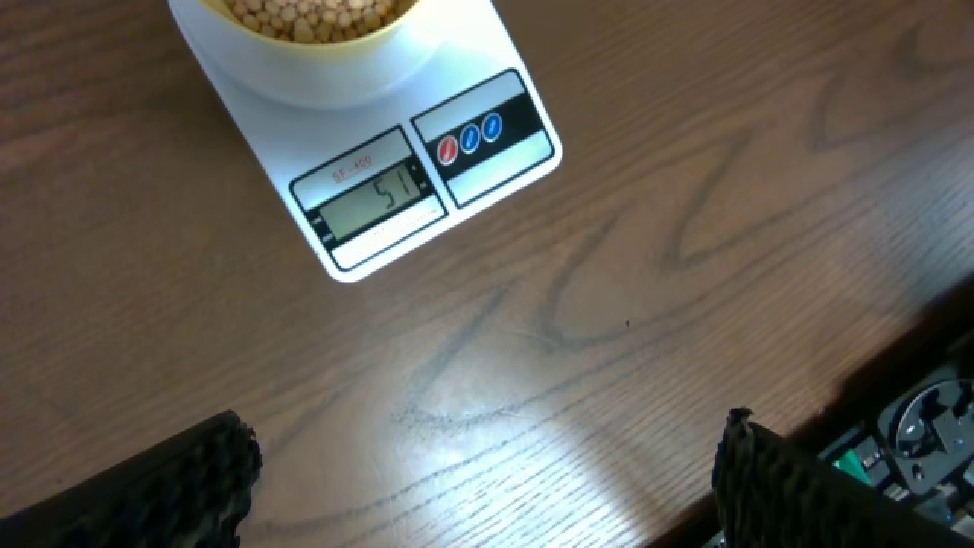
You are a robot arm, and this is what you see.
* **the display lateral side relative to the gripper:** left
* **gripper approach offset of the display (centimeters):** 19
